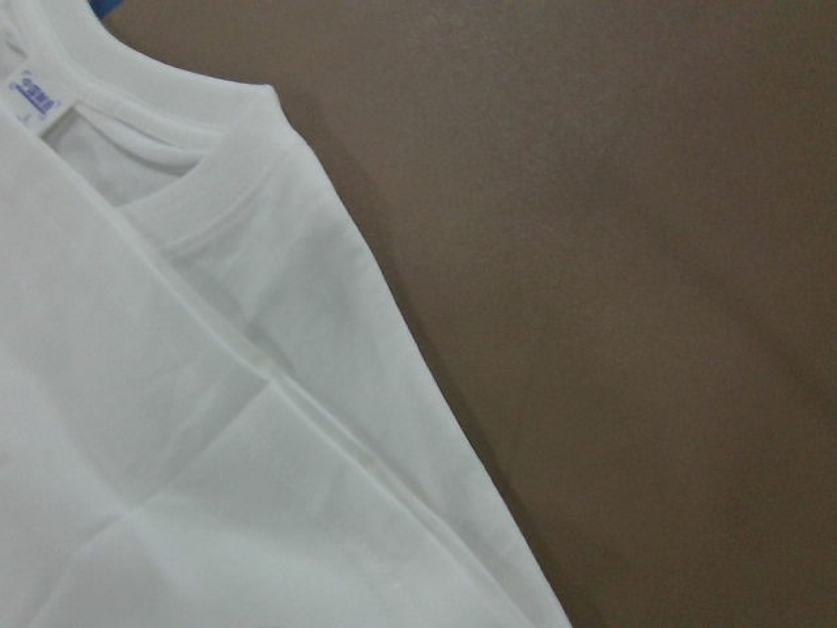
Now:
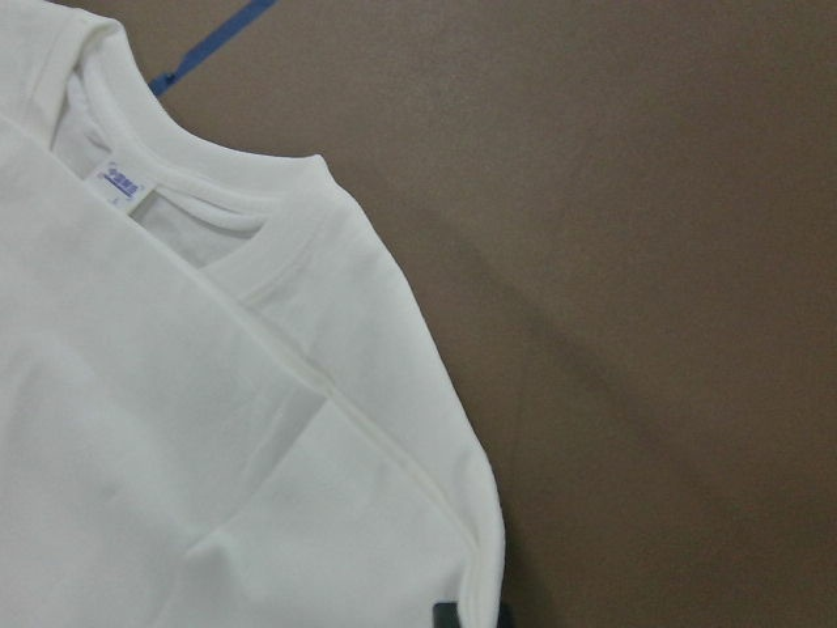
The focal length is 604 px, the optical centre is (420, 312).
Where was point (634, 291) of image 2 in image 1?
[680, 309]
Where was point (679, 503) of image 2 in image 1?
[710, 591]
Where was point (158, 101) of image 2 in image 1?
[96, 11]
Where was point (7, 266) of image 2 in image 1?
out of view
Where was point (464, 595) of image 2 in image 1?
out of view
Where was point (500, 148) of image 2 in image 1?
[519, 102]
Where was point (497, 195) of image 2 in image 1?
[510, 166]
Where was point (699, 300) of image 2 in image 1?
[764, 329]
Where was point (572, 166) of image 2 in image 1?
[611, 134]
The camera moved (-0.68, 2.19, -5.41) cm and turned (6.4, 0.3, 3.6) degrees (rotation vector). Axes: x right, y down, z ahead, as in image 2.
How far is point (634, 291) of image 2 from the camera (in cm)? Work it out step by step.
Match in image 1: (680, 309)
Lens distortion: small
With the camera's turn undone = (680, 309) rotated by (-6.4, -0.3, -3.6) degrees = (679, 360)
Parallax in y = 360 - 291 = 69 px
Pixels from centre = 360 - 312 = 48 px
Depth = (focal length · move down - pixels from centre · move ahead) / parallax = (604 · 2.19 - 48 · (-5.41)) / 69 = (1322.76 - (-259.68)) / 69 = 1582.44 / 69 = 22.9 cm
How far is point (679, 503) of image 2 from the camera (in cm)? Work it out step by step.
Match in image 1: (710, 591)
Lens distortion: small
With the camera's turn undone = (710, 591) rotated by (-6.4, -0.3, -3.6) degrees = (743, 656)
Parallax in y = 656 - 503 = 153 px
Pixels from centre = 656 - 312 = 344 px
Depth = (focal length · move down - pixels from centre · move ahead) / parallax = (604 · 2.19 - 344 · (-5.41)) / 153 = (1322.76 - (-1861.04)) / 153 = 3183.8 / 153 = 20.8 cm
